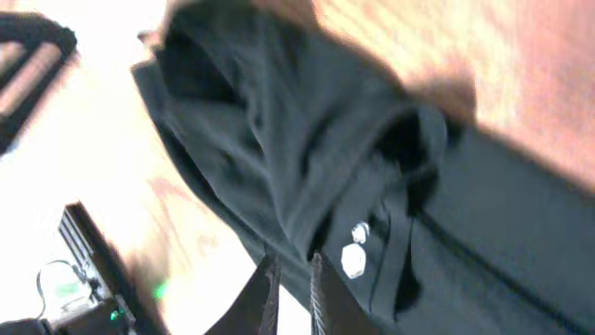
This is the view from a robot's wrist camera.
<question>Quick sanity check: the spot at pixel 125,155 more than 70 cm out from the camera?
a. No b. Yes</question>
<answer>a.</answer>
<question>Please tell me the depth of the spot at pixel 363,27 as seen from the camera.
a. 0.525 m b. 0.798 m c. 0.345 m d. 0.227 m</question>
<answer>d.</answer>
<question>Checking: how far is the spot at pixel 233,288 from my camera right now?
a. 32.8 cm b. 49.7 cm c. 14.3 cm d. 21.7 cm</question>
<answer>a.</answer>
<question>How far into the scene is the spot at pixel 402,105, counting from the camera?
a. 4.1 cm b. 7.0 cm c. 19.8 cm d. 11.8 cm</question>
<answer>c.</answer>
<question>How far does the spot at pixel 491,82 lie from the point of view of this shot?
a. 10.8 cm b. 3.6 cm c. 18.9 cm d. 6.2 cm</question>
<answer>c.</answer>
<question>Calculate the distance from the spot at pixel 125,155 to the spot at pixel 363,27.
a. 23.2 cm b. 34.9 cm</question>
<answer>b.</answer>
